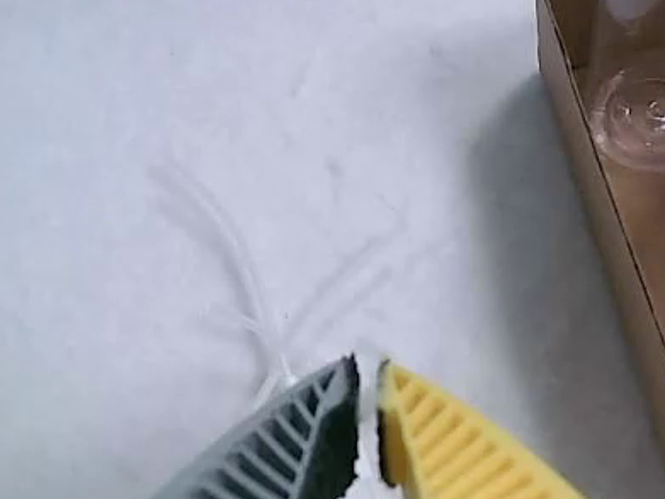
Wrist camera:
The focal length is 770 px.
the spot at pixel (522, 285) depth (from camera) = 23 centimetres
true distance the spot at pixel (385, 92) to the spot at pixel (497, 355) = 11 centimetres
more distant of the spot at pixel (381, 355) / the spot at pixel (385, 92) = the spot at pixel (385, 92)
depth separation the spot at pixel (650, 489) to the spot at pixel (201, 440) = 4 centimetres
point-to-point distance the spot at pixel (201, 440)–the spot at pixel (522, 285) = 11 centimetres
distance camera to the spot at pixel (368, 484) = 21 centimetres
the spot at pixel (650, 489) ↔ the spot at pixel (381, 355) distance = 8 centimetres
